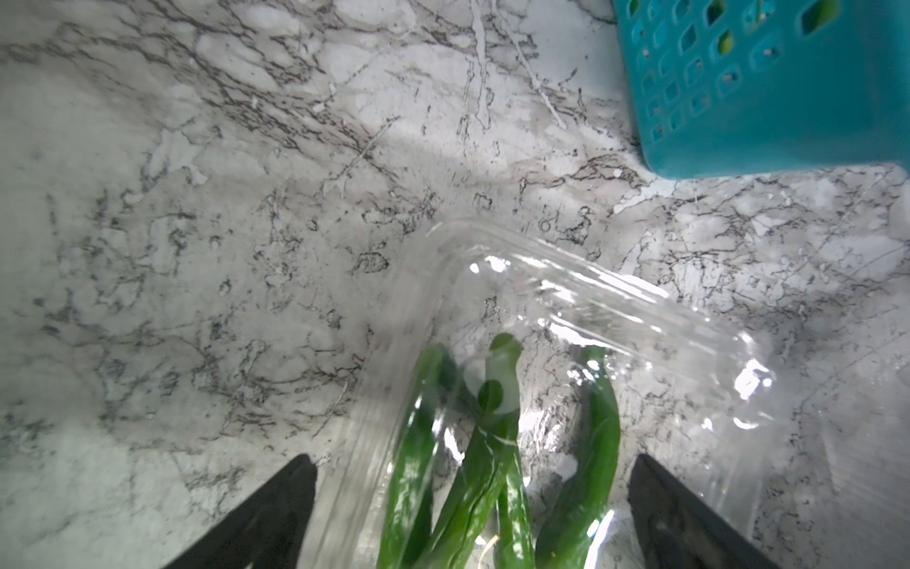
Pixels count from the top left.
- To get to the teal basket @ (x=766, y=86), must the pepper @ (x=583, y=502) move right or left in the picture?
A: left B: right
- B
- To place the container @ (x=485, y=281) at the teal basket @ (x=766, y=86), which direction across the image would it travel, left or right?
A: right B: left
- A
- Looking at the container @ (x=485, y=281), would the teal basket @ (x=766, y=86) have to come closer to the camera or go farther from it to end up there?
A: farther B: closer
- A
- Measured from the camera, is the pepper @ (x=583, y=502) closer or farther than the teal basket @ (x=766, y=86)?
A: closer B: farther
- B
